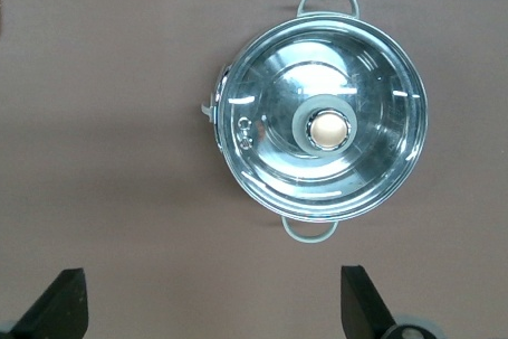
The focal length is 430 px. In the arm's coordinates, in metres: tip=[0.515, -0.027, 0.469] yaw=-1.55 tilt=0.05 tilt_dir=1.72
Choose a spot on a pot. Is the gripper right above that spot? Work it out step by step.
Pot: pixel (318, 114)
Where the gripper would land: (246, 128)
Error right in the picture ≈ 0.078 m
Error up in the picture ≈ 0.024 m
Picture right, in the arm's axes = (cos(yaw), sin(yaw)) = (cos(-1.55), sin(-1.55)) = (0.021, -1.000)
Picture up, in the arm's axes = (-sin(yaw), cos(yaw)) = (1.000, 0.021)
Move = error right × picture right + error up × picture up = 0.078 × (0.021, -1.000) + 0.024 × (1.000, 0.021) = (0.026, -0.077) m
Target = tip + move = (0.515, -0.027) + (0.026, -0.077) = (0.541, -0.104) m
Distance to move = √(0.026² + (-0.077)²) = 0.081 m
Lined up (within 0.02 m)? 0.081 ≥ 0.02, so no
